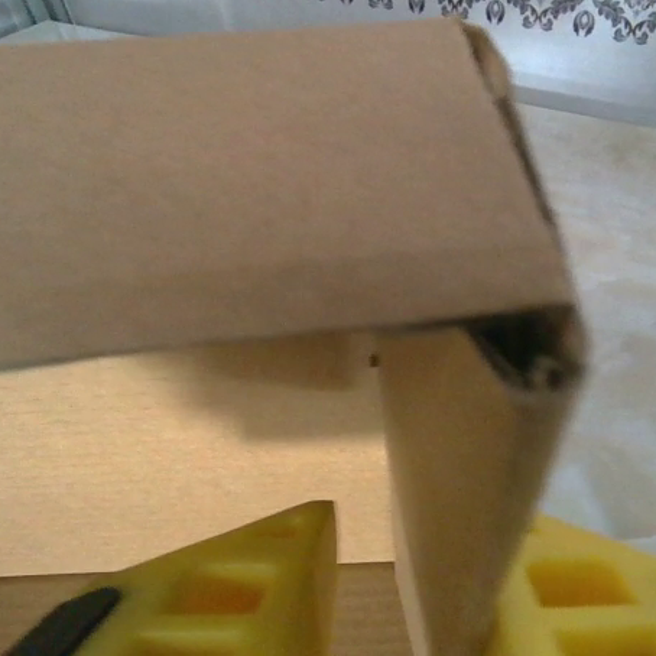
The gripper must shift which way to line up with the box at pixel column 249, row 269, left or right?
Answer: Left.
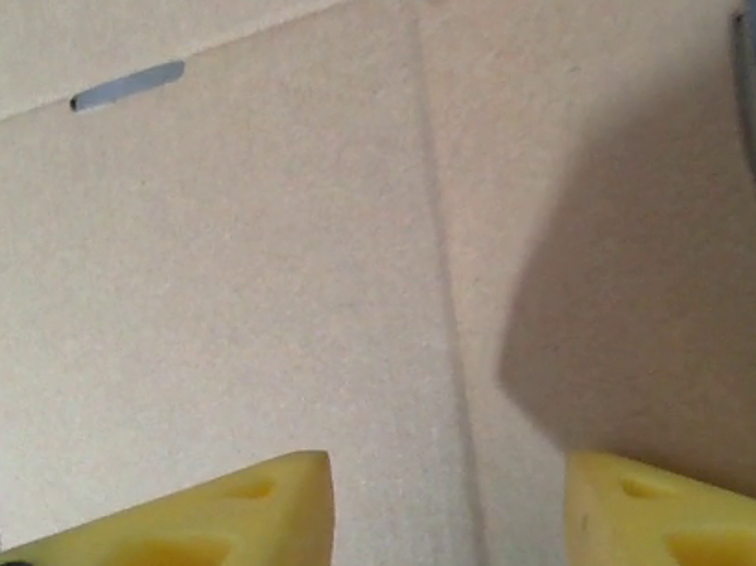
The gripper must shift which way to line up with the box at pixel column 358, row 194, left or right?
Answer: Left.
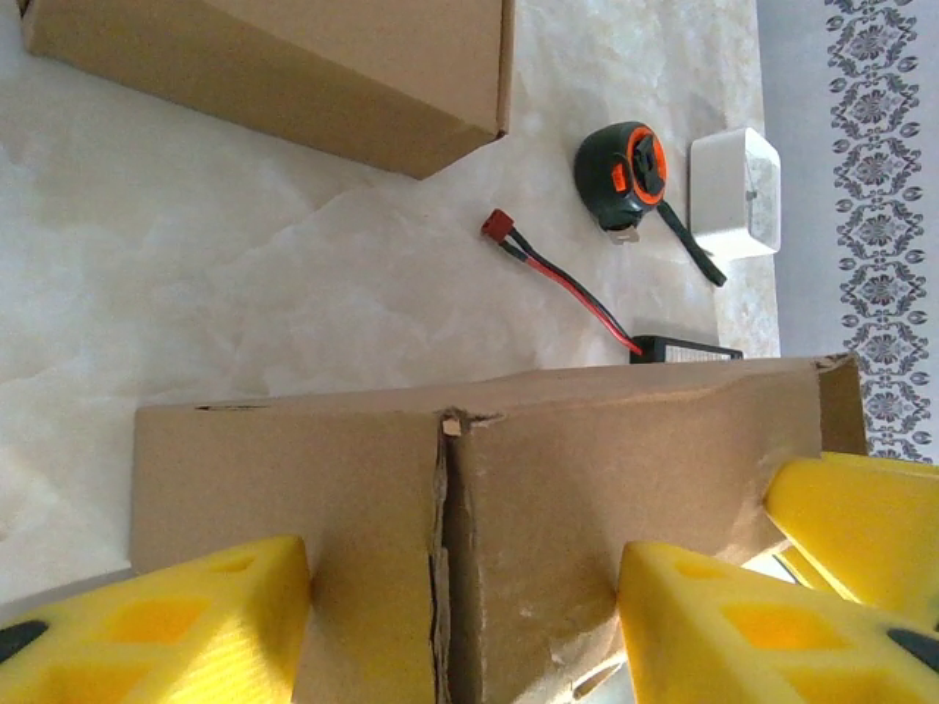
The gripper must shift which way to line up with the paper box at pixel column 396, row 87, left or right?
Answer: Left.
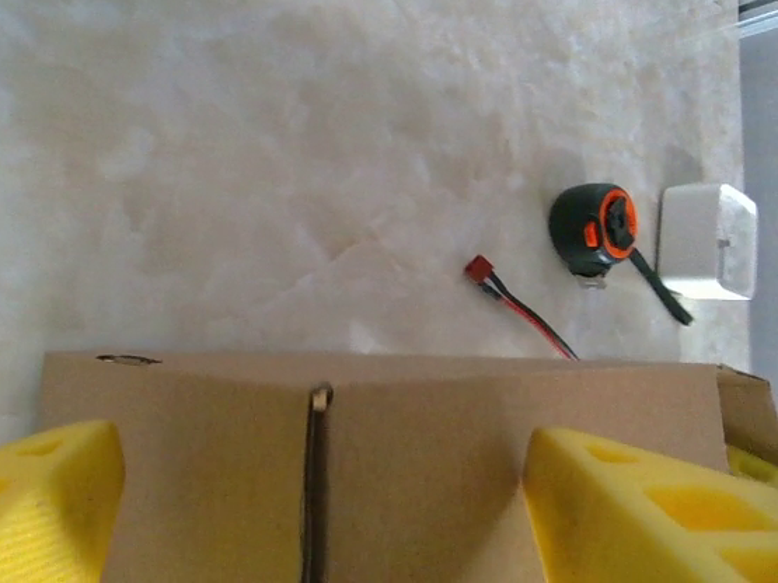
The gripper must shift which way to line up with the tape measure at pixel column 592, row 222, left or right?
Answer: Right.
